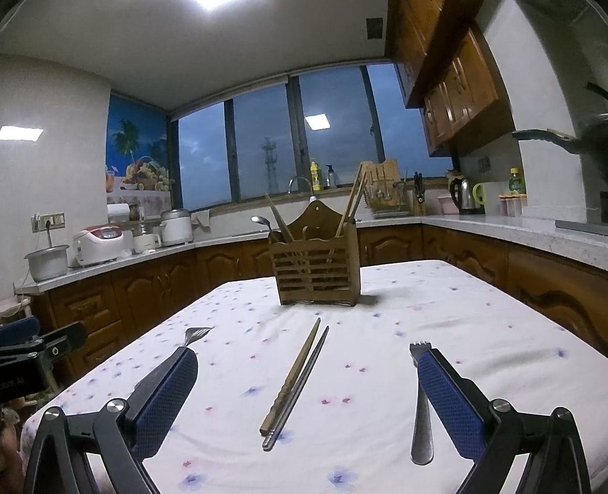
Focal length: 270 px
slim grey metal chopstick position in the image:
(297, 392)
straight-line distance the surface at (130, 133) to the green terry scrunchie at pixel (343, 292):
green terry scrunchie not visible
estimated depth of the surface at (108, 399):
0.2 metres
the surface at (332, 84) observed depth:
2.0 metres
